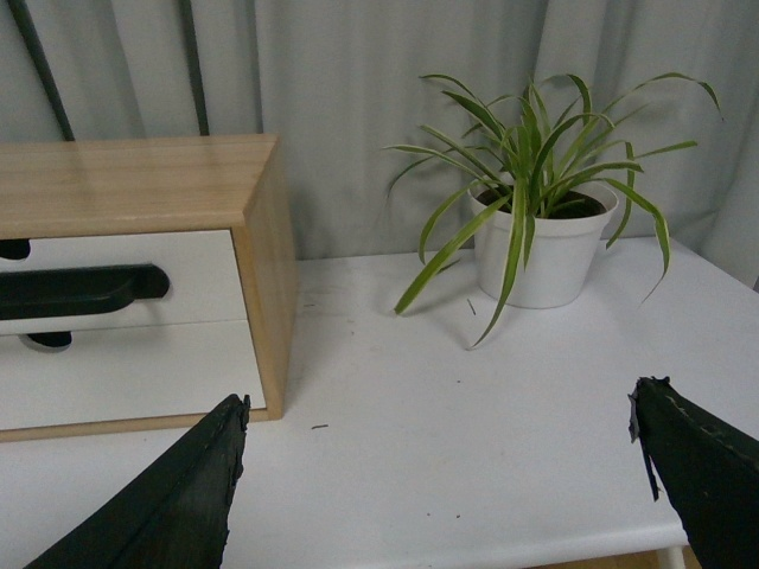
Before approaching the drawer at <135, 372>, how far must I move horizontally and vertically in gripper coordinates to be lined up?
21.9 cm left; 19.5 cm down

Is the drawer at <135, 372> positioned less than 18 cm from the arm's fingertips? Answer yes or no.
No

